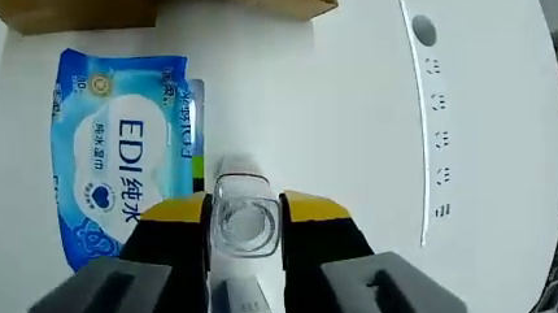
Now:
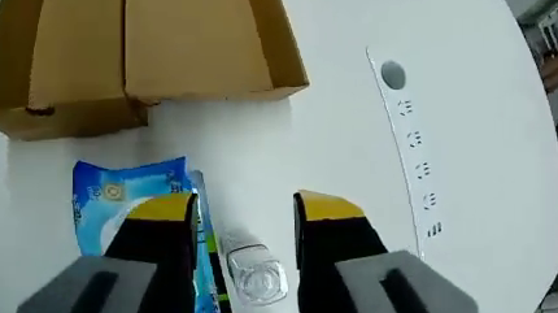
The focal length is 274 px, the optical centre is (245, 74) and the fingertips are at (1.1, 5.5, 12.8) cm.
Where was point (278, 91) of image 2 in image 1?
[302, 2]
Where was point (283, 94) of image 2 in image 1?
[306, 13]
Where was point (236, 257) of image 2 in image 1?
[225, 185]
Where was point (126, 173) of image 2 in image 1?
[117, 63]
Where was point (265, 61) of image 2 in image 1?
out of view
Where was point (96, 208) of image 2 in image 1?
[78, 102]
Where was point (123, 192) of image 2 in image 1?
[111, 87]
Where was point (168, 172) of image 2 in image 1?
[164, 69]
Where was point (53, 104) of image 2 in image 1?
out of view
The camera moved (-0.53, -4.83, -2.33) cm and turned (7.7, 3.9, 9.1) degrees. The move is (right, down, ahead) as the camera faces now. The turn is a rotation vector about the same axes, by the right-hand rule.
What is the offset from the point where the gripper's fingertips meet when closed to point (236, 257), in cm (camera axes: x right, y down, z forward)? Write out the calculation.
Match in image 1: (225, 185)
Lens distortion: too large to triangulate
Estimated depth ≈ 14.2 cm
Right of the camera ≈ -0.5 cm
Down from the camera ≈ 11.4 cm
From the fingertips = (right, down, depth) − fingertips = (-0.5, 11.4, 14.2) − (1.1, 5.5, 12.8) = (-1.6, 5.9, 1.4) cm
Would the fingertips close on that exact spot? no
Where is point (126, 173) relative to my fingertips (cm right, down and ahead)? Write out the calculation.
Match in image 1: (117, 63)
Lens distortion: too large to triangulate
Estimated depth ≈ 19.6 cm
Right of the camera ≈ -9.6 cm
Down from the camera ≈ 8.0 cm
From the fingertips = (right, down, depth) − fingertips = (-9.6, 8.0, 19.6) − (1.1, 5.5, 12.8) = (-10.7, 2.5, 6.8) cm
Would the fingertips close on that exact spot? no
